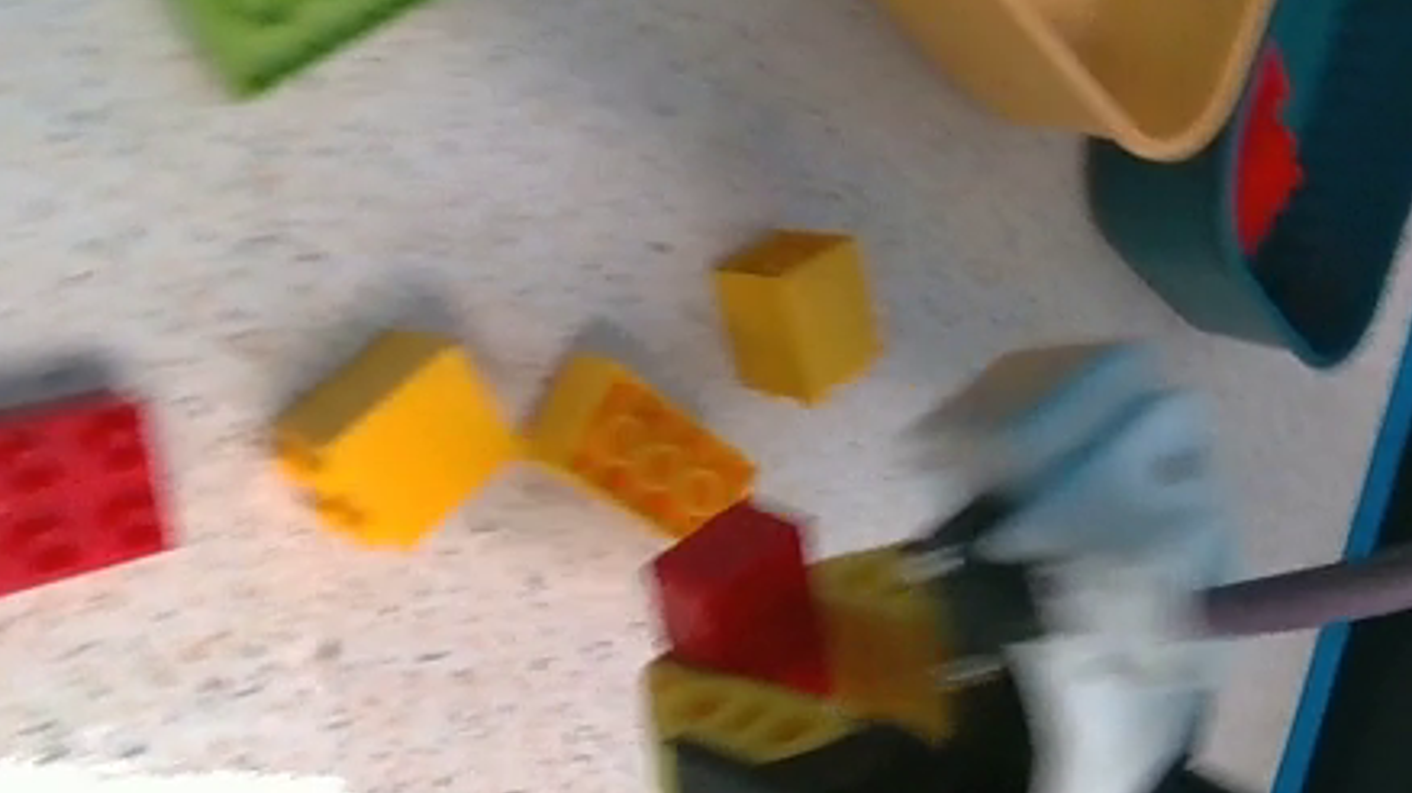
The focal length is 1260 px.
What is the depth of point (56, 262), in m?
0.246
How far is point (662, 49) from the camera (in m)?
0.336
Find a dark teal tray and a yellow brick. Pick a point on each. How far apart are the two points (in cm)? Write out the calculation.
Dark teal tray: at (1371, 17), depth: about 57.2 cm
Yellow brick: at (398, 436), depth: about 27.1 cm
Difference across the image: about 40.9 cm
Depth difference = 57.2 - 27.1 = 30.1 cm
Distance = sqrt(difference across the image^2 + depth difference^2) = sqrt(40.9^2 + 30.1^2) = 50.8 cm
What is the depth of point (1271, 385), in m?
0.628
